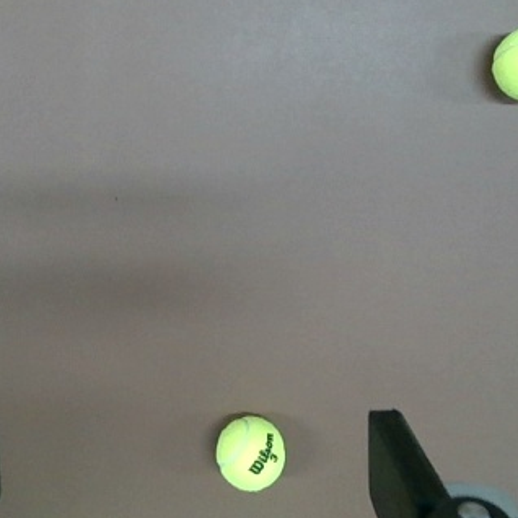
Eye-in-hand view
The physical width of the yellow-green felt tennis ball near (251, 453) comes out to 2.6 in.
